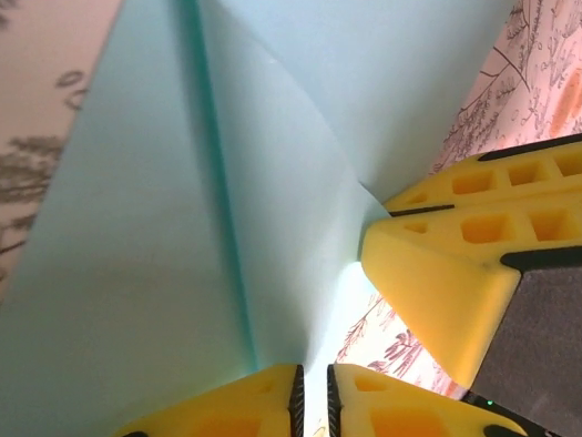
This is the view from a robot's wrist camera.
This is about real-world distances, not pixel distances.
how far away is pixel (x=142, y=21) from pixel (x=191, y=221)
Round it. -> About 0.03 meters, straight-line.
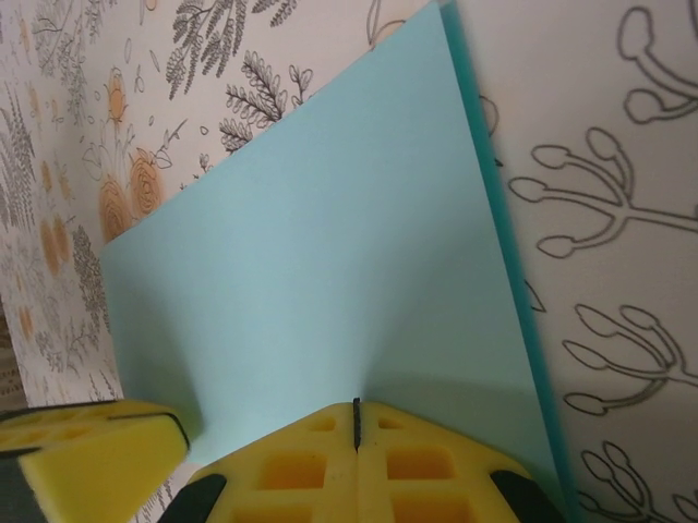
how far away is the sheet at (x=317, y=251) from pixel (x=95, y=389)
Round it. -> About 0.25 meters, straight-line.
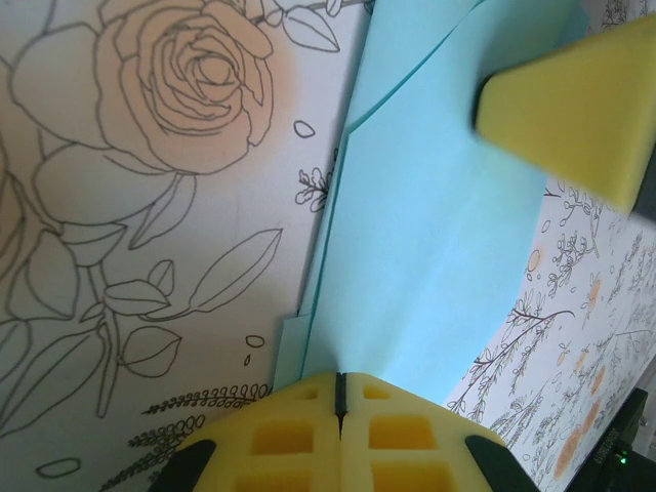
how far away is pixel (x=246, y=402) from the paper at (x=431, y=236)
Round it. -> About 0.06 meters, straight-line.
